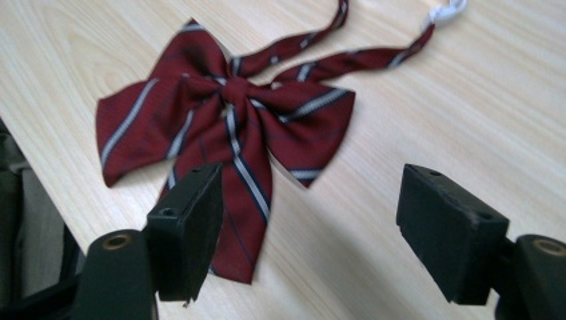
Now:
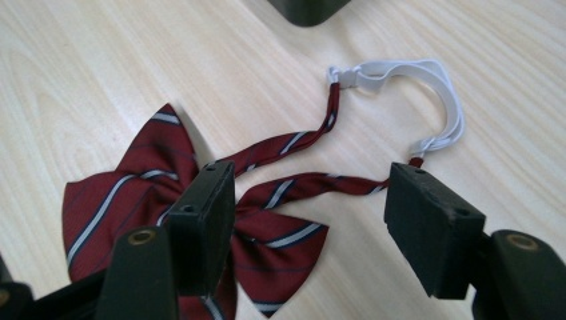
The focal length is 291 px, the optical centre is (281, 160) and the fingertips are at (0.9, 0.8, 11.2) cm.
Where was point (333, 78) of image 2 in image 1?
out of view
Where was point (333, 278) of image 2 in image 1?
[366, 145]
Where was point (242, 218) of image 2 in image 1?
[270, 92]
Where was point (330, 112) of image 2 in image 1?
[342, 1]
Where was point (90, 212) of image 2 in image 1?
[122, 115]
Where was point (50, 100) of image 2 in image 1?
[81, 39]
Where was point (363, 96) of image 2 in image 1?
out of view
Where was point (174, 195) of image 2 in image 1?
[205, 89]
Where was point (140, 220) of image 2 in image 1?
[173, 113]
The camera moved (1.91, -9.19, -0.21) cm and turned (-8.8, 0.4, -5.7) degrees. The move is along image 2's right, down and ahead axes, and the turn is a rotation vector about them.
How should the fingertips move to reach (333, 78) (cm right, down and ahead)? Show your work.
In image 1: out of view, so can't triangulate
Estimated depth ≈ 17.3 cm
Right of the camera = (x - centre x) · depth / focal length = (333 - 281) · 17.3 / 291 = 3.1 cm
Down from the camera = (y - centre y) · depth / focal length = (78 - 160) · 17.3 / 291 = -4.9 cm
Offset = (right, down, depth) - fingertips = (3.1, -4.9, 17.3) - (0.9, 0.8, 11.2) = (2.2, -5.7, 6.1) cm
Between the fingers? no
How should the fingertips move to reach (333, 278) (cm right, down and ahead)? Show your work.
In image 1: (366, 145)
Lens distortion: small
Without the rotation = (366, 145) rotated by (8.8, -0.4, 5.7) degrees = (369, 108)
Parallax in y = 108 - 278 = -170 px
Pixels from centre = 108 - 160 = -52 px
Depth = (focal length · move down - pixels from centre · move ahead) / parallax = (291 · (-9.19) - (-52) · (-0.21)) / (-170) = (-2674.29 - 10.92) / (-170) = -2685.21 / (-170) = 15.8 cm
Right of the camera = (x - centre x) · depth / focal length = (333 - 281) · 15.8 / 291 = 2.8 cm
Down from the camera = (y - centre y) · depth / focal length = (278 - 160) · 15.8 / 291 = 6.4 cm
Offset = (right, down, depth) - fingertips = (2.8, 6.4, 15.8) - (0.9, 0.8, 11.2) = (1.9, 5.6, 4.6) cm
Between the fingers? no
